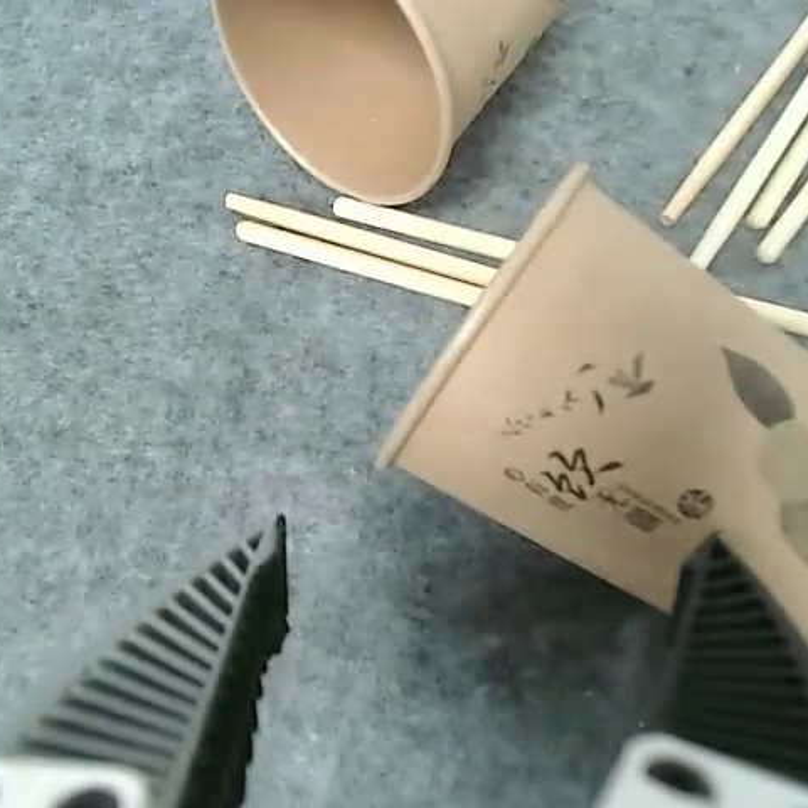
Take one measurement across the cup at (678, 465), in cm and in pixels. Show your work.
True size: about 4.9 cm
Edge pixels: (603, 578), (773, 327)
Size in the image = sqrt((773 - 603)^2 + (578 - 327)^2) = 303 px
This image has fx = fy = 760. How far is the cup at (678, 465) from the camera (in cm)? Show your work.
Distance = focal length * true size / size in the image = 760 * 4.9 / 303 = 12.3 cm
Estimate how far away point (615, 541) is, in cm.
12.4
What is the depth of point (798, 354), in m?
0.12
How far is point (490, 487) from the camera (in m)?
0.13
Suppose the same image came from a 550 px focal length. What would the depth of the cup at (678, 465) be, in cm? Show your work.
Distance = focal length * true size / size in the image = 550 * 4.9 / 303 = 8.9 cm
